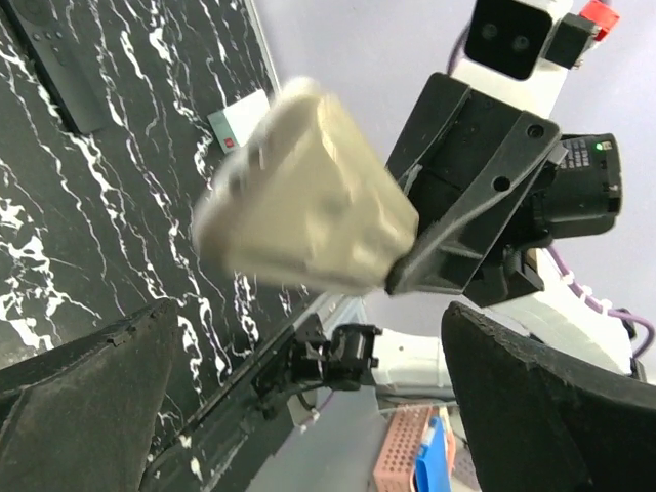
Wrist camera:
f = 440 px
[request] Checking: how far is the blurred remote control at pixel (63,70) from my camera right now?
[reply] It's 415 mm away.
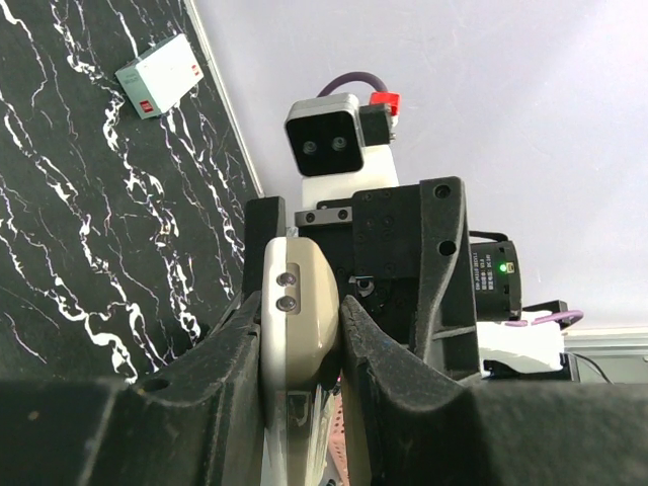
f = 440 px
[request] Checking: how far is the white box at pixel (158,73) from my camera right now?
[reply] It's 476 mm away.
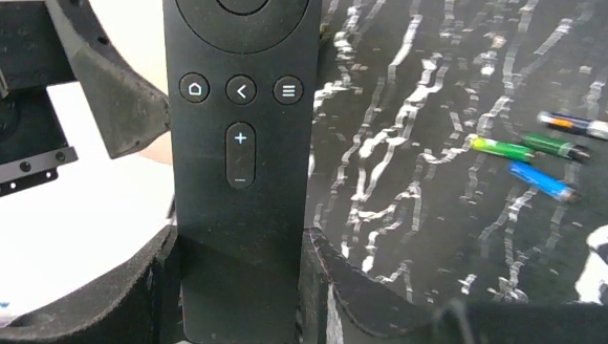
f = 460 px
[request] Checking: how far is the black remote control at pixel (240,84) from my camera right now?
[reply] It's 113 mm away.
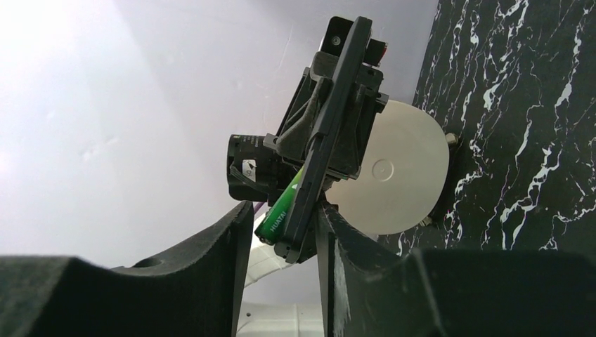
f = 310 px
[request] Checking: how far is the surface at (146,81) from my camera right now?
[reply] It's 674 mm away.
